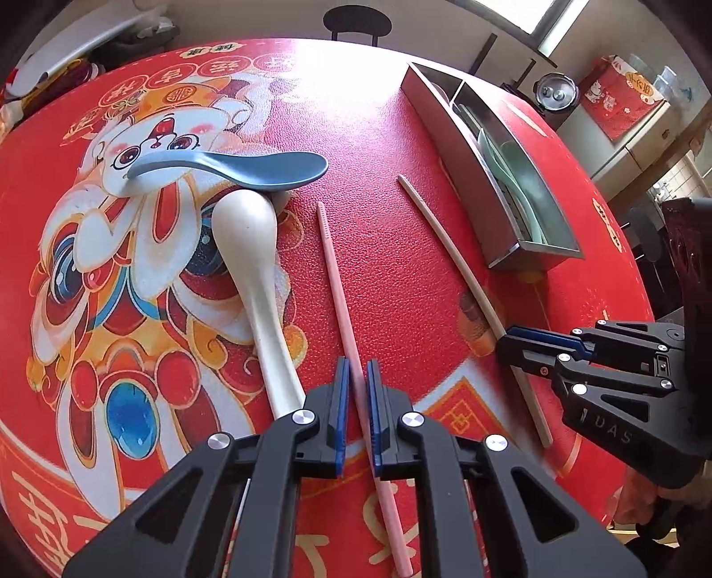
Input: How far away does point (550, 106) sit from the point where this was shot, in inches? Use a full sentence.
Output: In this image, the depth of point (550, 106) is roughly 34.8 inches.
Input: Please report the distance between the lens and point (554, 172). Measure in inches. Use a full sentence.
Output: The depth of point (554, 172) is 12.2 inches.
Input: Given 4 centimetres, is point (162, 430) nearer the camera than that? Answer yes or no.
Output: No
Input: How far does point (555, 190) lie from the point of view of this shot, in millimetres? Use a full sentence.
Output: The z-distance from the camera to point (555, 190) is 282 millimetres.
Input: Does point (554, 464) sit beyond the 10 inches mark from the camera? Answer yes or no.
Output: No
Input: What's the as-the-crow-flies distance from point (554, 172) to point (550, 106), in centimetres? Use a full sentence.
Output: Measured point to point, point (554, 172) and point (550, 106) are 121.2 centimetres apart.
